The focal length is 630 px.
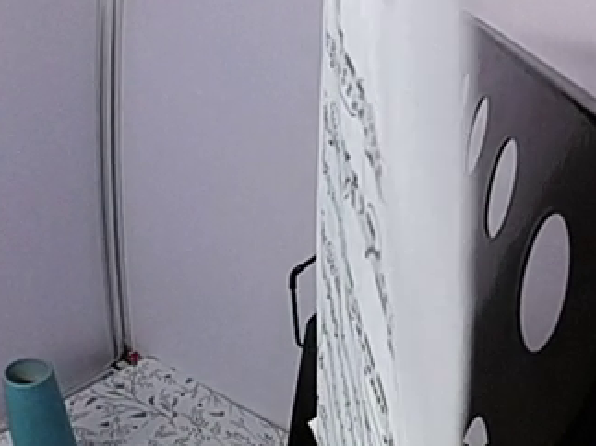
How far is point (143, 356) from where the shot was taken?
1201 millimetres

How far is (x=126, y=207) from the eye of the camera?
110.5 centimetres

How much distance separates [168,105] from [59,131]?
19.8 centimetres

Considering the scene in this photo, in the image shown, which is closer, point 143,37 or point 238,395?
point 143,37

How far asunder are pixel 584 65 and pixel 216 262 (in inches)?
24.92

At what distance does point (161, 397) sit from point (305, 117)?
579 millimetres

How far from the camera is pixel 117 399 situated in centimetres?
106.3

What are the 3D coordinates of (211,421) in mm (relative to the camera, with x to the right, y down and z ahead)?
(-152, 335, 1030)

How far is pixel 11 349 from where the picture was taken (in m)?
1.017

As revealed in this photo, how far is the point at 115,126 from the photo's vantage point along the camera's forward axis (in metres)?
1.057

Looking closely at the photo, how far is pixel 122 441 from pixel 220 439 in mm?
160

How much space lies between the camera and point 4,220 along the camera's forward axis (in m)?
0.949

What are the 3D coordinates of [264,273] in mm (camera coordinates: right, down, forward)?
(-50, 75, 940)

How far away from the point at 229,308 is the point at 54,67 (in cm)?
48.0

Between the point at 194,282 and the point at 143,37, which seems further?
the point at 194,282

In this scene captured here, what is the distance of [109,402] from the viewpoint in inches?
41.42

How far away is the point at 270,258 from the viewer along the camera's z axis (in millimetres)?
925

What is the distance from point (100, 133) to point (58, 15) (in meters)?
0.222

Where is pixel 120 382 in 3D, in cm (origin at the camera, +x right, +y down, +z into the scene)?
(-33.0, 29.3, 111.0)

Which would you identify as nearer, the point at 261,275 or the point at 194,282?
the point at 261,275

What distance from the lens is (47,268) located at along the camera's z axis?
1.040 m
